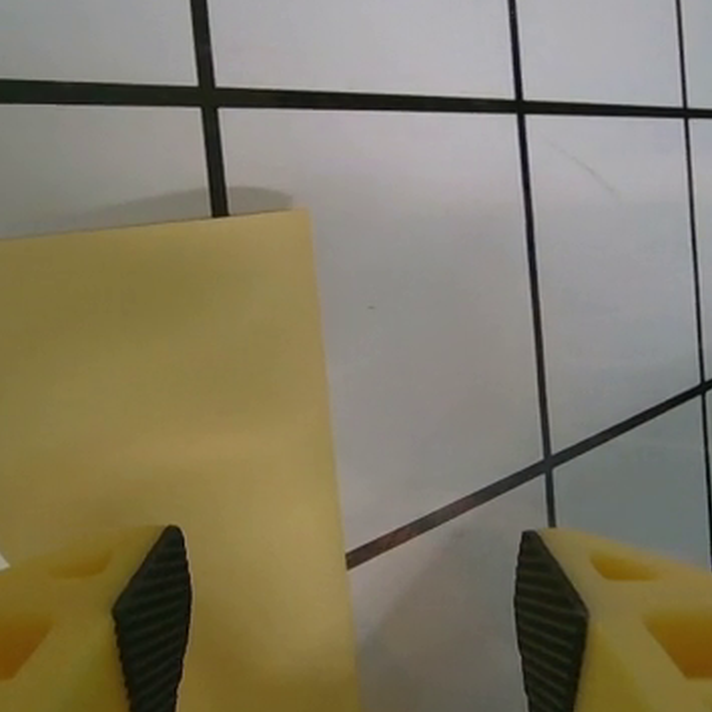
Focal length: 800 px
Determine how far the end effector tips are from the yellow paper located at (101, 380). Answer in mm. 63 millimeters
